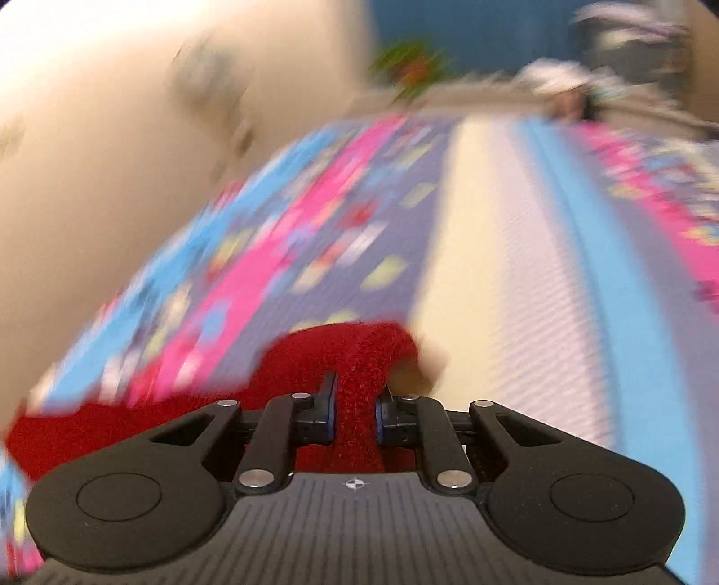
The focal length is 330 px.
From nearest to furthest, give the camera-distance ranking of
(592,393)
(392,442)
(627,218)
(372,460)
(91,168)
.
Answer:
(392,442), (372,460), (592,393), (627,218), (91,168)

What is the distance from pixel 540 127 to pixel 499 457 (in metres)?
1.144

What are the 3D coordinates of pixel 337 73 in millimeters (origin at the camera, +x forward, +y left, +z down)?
(1435, 92, -1163)

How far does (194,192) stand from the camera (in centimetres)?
162.2

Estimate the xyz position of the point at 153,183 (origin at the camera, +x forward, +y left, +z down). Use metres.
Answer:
(1.376, 1.000, -0.583)

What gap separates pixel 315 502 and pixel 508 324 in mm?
319

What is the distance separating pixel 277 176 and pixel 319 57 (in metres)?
1.057

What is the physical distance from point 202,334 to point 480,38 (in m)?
2.224

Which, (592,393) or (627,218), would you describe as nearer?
(592,393)

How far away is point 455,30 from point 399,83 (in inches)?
25.88

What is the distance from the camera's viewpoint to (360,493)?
0.054 m

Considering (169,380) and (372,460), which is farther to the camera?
(169,380)

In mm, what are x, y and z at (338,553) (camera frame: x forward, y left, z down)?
(40, 3, 37)

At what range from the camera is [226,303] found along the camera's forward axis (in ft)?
1.493

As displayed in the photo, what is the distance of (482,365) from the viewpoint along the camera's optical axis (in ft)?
0.964

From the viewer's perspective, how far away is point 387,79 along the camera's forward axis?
1550 millimetres

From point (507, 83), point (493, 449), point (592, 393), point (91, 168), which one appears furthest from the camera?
point (507, 83)

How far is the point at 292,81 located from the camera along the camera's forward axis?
1.494 meters

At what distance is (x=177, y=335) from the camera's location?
16.62 inches

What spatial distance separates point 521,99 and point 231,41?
1412 millimetres

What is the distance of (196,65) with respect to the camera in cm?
121.7

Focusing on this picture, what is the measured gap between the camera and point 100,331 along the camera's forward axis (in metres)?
0.466

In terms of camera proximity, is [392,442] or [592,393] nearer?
[392,442]
